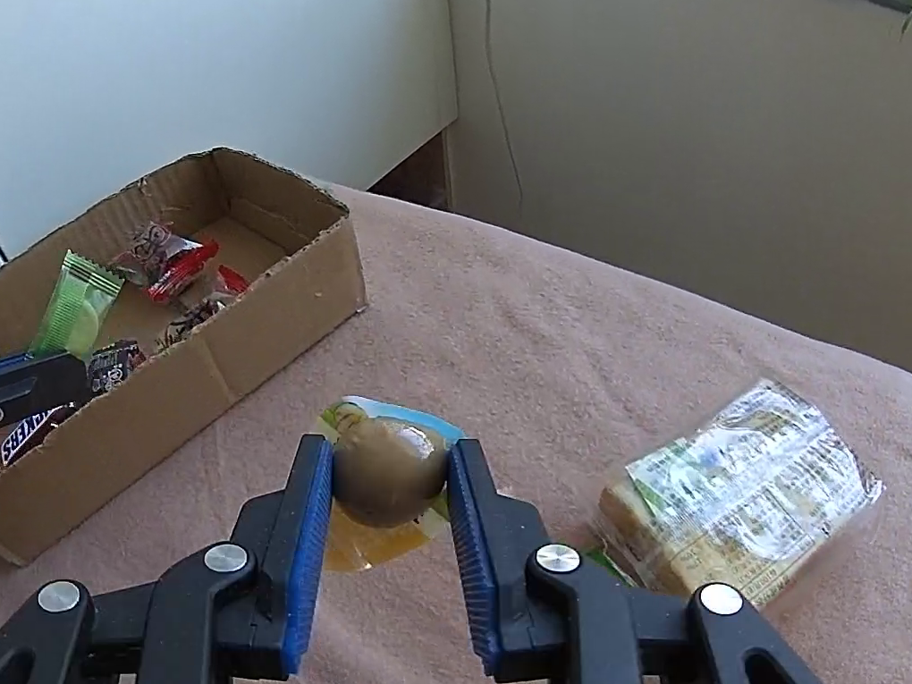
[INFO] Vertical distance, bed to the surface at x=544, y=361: 0 cm
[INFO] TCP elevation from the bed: 10 cm
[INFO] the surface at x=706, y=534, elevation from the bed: 4 cm
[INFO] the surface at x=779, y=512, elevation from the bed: 4 cm
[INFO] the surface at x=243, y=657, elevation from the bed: 14 cm
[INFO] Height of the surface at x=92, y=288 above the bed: 11 cm
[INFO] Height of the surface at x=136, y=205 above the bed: 5 cm
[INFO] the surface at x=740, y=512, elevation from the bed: 4 cm
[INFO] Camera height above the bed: 21 cm
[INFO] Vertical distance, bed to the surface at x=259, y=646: 14 cm
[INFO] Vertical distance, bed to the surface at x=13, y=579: 0 cm
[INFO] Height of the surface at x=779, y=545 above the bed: 4 cm
